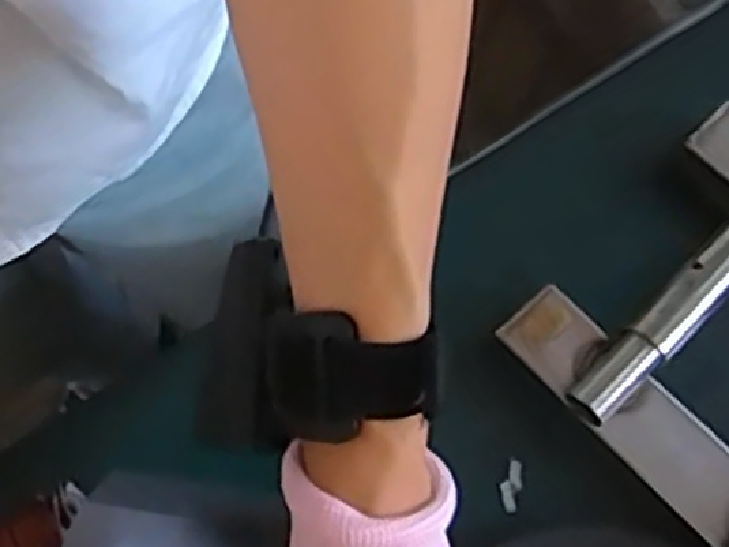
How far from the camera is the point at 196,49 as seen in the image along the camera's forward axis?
40.3 centimetres

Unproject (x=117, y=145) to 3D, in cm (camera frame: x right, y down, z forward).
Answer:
(-9.7, -5.0, 38.4)

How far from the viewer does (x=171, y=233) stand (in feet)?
1.662

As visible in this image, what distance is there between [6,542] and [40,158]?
140 mm

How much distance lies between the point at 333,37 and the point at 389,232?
5.3 cm

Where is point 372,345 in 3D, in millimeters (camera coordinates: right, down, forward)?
(2, 20, 273)

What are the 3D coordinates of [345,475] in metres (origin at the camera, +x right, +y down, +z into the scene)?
(-0.006, 0.056, 0.277)

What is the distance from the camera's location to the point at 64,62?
1.123ft

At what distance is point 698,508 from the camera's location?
1.422 ft

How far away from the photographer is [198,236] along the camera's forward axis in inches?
20.41

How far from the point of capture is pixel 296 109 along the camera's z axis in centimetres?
26.5

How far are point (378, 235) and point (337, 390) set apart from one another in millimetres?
46

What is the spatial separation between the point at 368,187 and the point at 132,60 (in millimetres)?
140

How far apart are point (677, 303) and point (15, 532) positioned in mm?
290

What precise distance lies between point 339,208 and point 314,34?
46mm

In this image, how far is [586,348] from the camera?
453 mm

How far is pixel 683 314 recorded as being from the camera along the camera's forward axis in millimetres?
441

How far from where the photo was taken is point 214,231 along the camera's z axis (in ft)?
1.705
